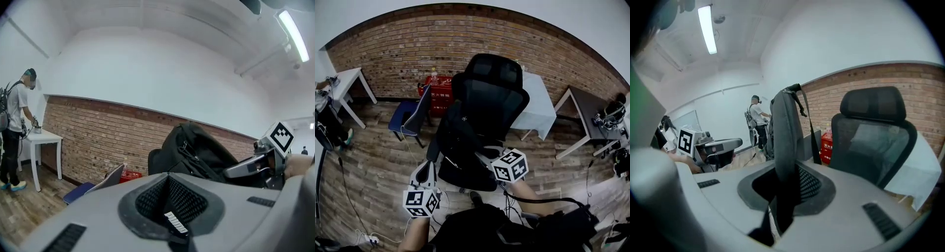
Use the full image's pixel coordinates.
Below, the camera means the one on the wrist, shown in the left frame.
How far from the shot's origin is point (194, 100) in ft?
3.891

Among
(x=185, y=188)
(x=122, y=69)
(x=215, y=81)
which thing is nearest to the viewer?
(x=185, y=188)

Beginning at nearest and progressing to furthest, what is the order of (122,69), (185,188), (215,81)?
(185,188) → (122,69) → (215,81)

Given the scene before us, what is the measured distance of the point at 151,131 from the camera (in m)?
1.224

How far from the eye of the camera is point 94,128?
1154 mm

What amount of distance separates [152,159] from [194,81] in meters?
1.256

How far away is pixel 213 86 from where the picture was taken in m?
1.247

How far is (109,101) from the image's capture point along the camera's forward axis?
3.556 feet

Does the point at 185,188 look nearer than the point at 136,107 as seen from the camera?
Yes

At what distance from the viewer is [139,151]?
1185 mm

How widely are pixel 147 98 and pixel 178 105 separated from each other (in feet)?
1.348

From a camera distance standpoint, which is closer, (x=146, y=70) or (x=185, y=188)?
(x=185, y=188)

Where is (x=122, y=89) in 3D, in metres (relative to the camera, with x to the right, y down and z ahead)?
(-0.454, -0.486, 1.103)

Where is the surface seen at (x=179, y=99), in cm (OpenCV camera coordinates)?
(29.5, -36.3, 116.4)

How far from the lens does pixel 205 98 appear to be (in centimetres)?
120.9

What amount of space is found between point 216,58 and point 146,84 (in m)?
1.541

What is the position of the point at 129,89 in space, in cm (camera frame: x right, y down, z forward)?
(-36.0, -48.4, 111.1)

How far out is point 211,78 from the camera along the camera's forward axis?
1.254 m

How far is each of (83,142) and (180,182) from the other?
1527mm

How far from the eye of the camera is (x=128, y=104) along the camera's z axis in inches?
43.41

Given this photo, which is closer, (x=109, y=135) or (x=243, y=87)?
(x=109, y=135)

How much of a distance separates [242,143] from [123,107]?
2.329 m

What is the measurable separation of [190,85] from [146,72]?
25.60 inches
